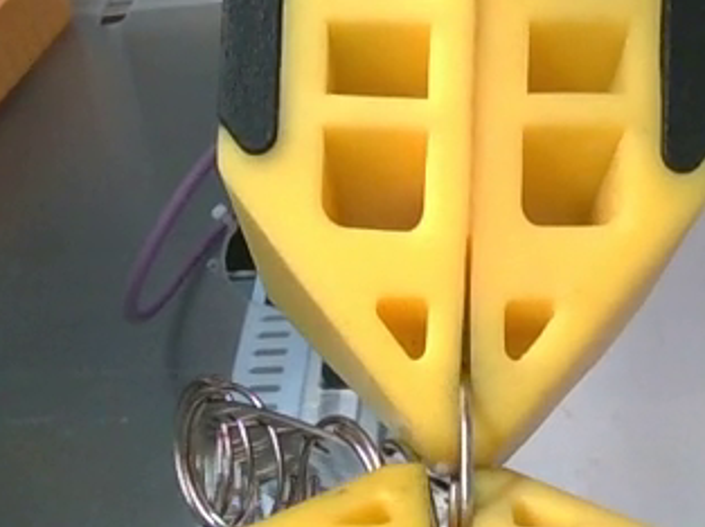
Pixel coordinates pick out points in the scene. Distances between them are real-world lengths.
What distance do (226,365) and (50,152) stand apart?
238mm

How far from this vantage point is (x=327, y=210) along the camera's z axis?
0.090 metres

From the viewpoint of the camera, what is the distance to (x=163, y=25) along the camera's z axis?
693 mm

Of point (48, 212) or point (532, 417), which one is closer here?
point (532, 417)

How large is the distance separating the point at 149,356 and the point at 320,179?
42.0cm

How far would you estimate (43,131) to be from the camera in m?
0.635

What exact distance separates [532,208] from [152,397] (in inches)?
15.86

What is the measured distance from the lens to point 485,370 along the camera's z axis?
0.085m

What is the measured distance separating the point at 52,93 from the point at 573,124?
634mm

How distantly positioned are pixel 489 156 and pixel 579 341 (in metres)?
0.020

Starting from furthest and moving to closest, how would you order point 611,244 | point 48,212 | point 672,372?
point 48,212
point 672,372
point 611,244

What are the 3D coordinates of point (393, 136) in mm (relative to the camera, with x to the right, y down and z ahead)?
(4, -13, 88)

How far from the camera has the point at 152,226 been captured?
55.3 centimetres

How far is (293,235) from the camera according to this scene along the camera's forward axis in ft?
0.286

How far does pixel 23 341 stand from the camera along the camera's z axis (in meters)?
0.516

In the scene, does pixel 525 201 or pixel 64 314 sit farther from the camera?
pixel 64 314

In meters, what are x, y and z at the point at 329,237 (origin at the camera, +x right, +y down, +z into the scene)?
(-0.002, -0.003, 0.087)

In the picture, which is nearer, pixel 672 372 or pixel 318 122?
pixel 318 122

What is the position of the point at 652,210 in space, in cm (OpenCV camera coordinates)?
(3.0, -0.5, 8.6)

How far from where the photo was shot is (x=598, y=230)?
8.6cm

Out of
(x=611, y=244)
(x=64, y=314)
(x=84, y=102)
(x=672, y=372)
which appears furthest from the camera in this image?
(x=84, y=102)

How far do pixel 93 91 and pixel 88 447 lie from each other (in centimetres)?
29.5

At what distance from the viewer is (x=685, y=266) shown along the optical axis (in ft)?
1.483
